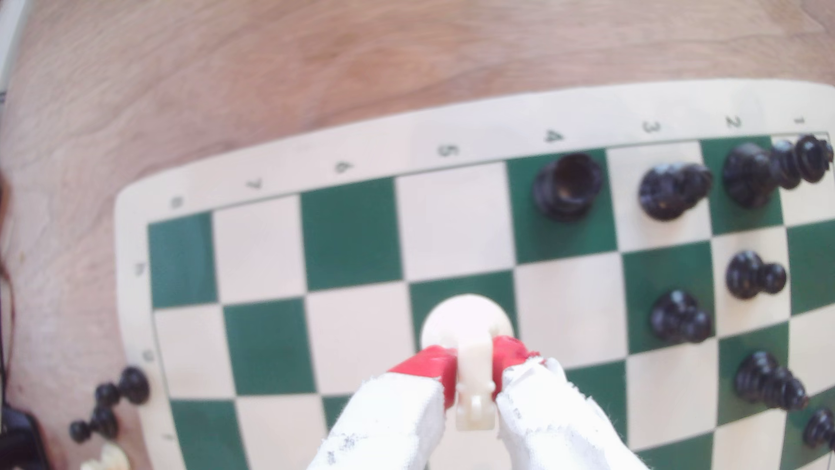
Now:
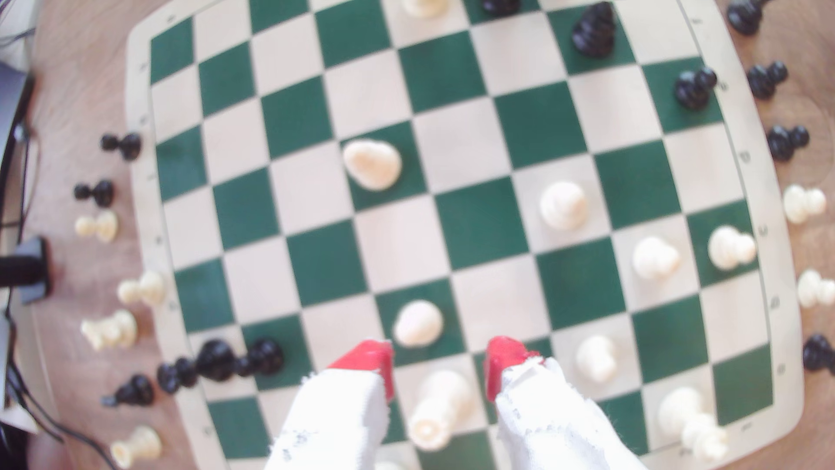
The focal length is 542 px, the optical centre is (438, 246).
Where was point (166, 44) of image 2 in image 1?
[175, 247]
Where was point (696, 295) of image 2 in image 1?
out of view
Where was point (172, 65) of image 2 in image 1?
[187, 289]
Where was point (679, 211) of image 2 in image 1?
out of view
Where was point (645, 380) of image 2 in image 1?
out of view
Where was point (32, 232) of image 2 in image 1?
[21, 400]
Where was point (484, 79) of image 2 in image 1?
[633, 431]
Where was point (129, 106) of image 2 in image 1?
[128, 323]
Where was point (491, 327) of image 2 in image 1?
out of view
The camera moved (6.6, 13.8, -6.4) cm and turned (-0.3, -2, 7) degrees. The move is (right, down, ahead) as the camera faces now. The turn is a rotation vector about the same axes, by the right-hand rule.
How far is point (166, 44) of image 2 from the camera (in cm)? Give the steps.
In image 1: (175, 247)
Lens distortion: too large to triangulate
Estimated depth ~ 26.8 cm
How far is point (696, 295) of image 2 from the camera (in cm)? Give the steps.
In image 1: out of view, so can't triangulate
Estimated depth ~ 22.5 cm
